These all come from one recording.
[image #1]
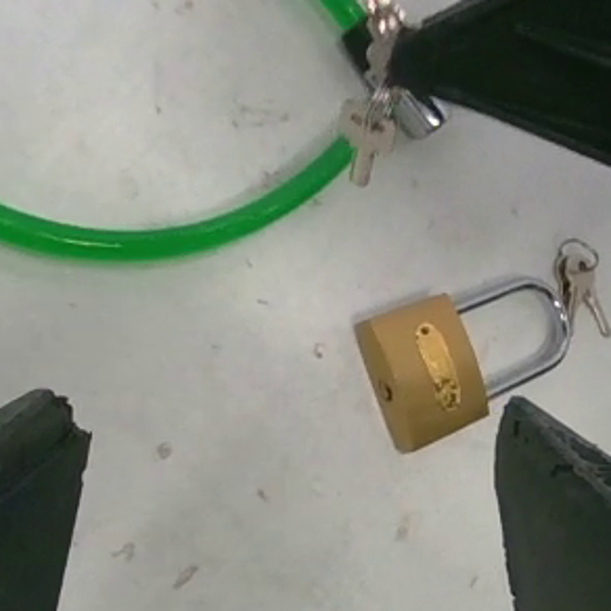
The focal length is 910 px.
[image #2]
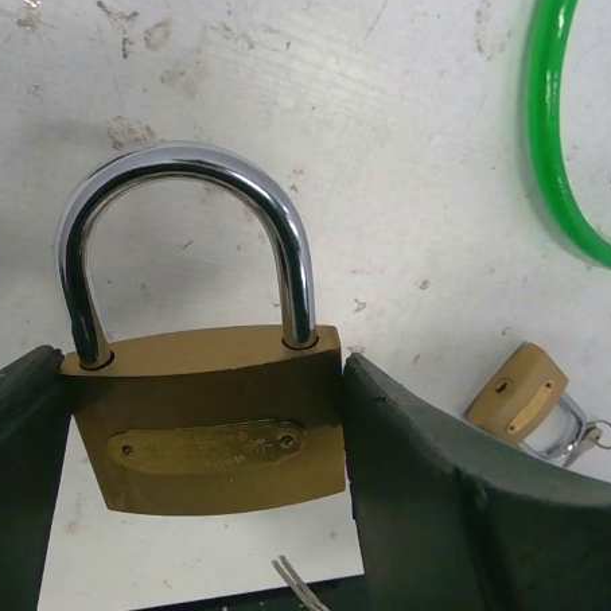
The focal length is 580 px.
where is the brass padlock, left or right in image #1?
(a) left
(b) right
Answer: b
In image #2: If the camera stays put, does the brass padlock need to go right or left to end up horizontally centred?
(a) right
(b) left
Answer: a
